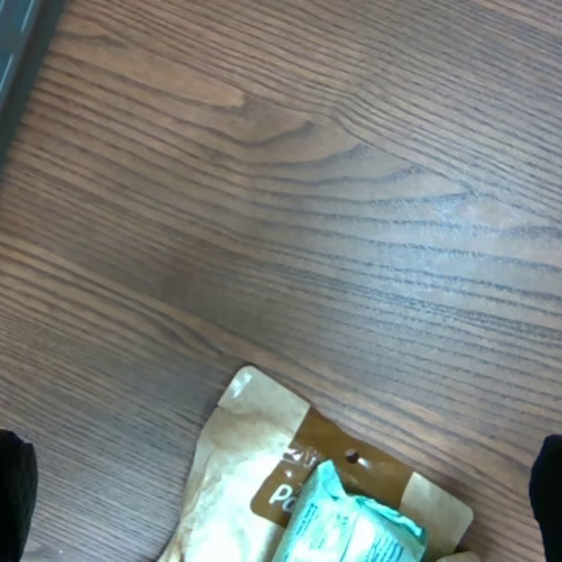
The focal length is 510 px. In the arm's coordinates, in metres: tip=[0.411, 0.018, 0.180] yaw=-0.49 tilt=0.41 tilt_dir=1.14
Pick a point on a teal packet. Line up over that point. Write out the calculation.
Teal packet: pixel (347, 529)
Going straight down, the gripper lands at: (280, 329)
Offset right in the image ≈ 0.034 m
Offset up in the image ≈ -0.094 m
Image right, in the arm's axes = (cos(yaw), sin(yaw)) = (cos(-0.49), sin(-0.49)) = (0.882, -0.471)
Image up, in the arm's axes = (-sin(yaw), cos(yaw)) = (0.471, 0.882)
Move = offset right × image right + offset up × image up = 0.034 × (0.882, -0.471) + (-0.094) × (0.471, 0.882) = (-0.014, -0.099) m
Goal = tip + move = (0.411, 0.018) + (-0.014, -0.099) = (0.397, -0.081) m
Distance to move = √((-0.014)² + (-0.099)²) = 0.100 m
Lined up before moving (within 0.02 m)? 0.100 ≥ 0.02, so no
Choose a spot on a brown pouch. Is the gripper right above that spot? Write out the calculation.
Brown pouch: pixel (270, 437)
Going straight down, the gripper lands at: (280, 329)
Offset right in the image ≈ -0.004 m
Offset up in the image ≈ -0.054 m
Image right, in the arm's axes = (cos(yaw), sin(yaw)) = (cos(-0.49), sin(-0.49)) = (0.882, -0.471)
Image up, in the arm's axes = (-sin(yaw), cos(yaw)) = (0.471, 0.882)
Move = offset right × image right + offset up × image up = -0.004 × (0.882, -0.471) + (-0.054) × (0.471, 0.882) = (-0.029, -0.046) m
Goal = tip + move = (0.411, 0.018) + (-0.029, -0.046) = (0.382, -0.028) m
Distance to move = √((-0.029)² + (-0.046)²) = 0.054 m
Lined up (within 0.02 m)? 0.054 ≥ 0.02, so no
